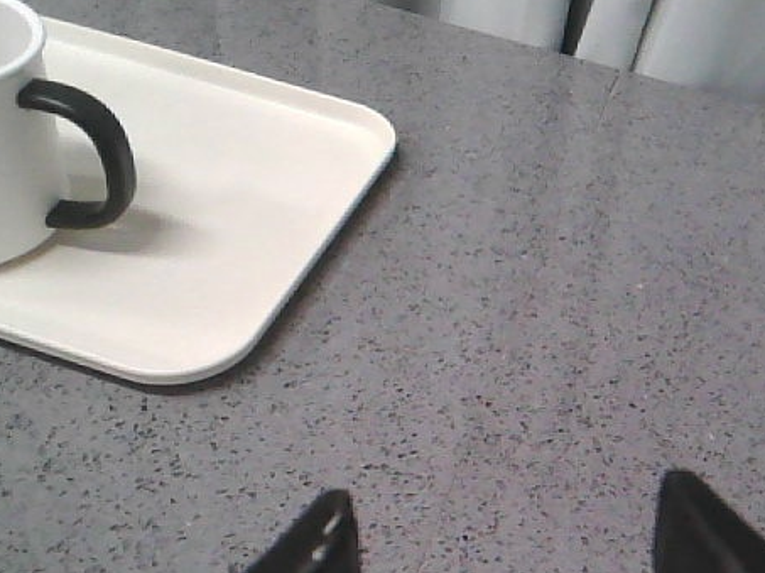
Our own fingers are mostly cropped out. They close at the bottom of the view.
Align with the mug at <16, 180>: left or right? Confirmed: left.
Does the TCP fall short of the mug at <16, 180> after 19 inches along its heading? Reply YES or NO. NO
